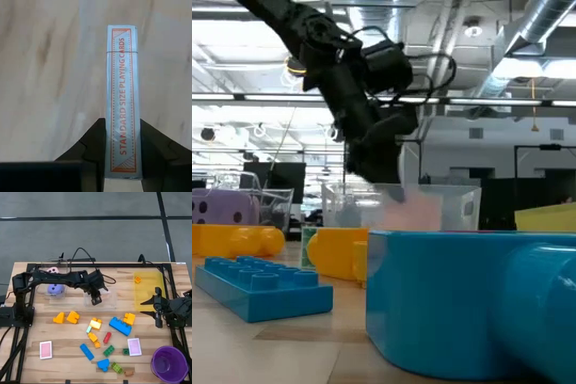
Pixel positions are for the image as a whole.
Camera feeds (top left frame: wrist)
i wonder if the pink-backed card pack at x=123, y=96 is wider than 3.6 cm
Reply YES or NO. NO
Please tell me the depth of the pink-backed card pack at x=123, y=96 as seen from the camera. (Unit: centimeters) 9.2
